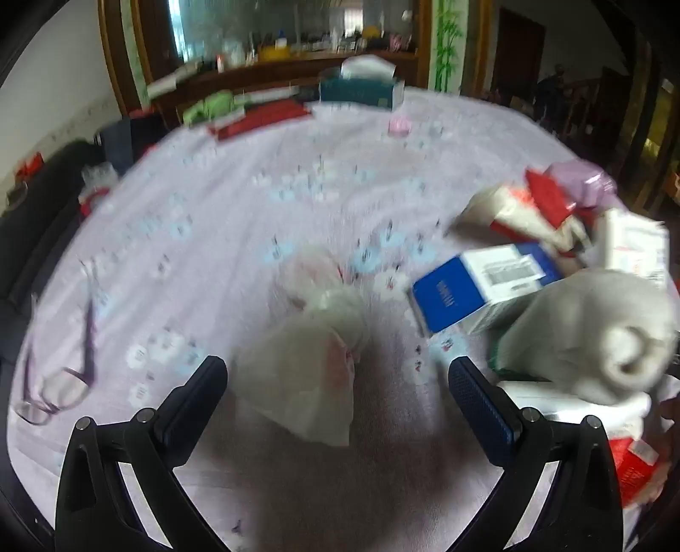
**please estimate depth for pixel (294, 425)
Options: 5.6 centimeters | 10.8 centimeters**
10.8 centimeters

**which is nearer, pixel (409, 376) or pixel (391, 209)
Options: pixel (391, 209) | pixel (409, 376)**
pixel (409, 376)

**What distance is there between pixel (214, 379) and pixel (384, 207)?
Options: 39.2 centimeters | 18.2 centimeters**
18.2 centimeters

